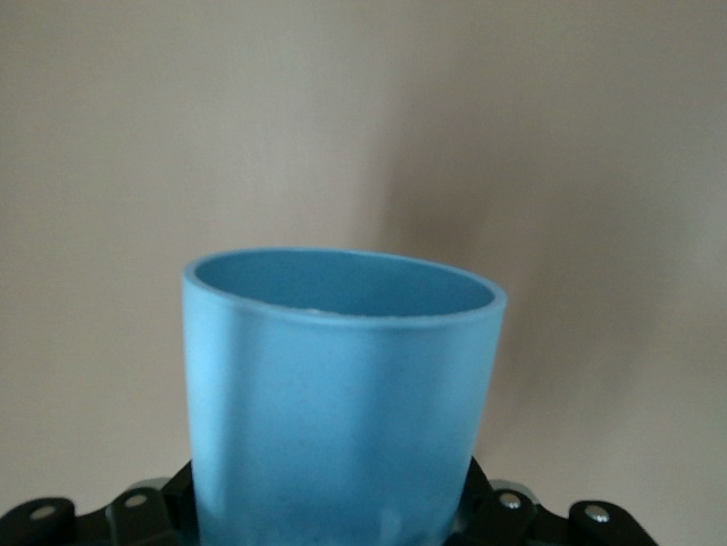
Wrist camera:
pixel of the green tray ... Green tray not visible
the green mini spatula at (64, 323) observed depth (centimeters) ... No green mini spatula in this image
cup (x, y) ... (342, 398)
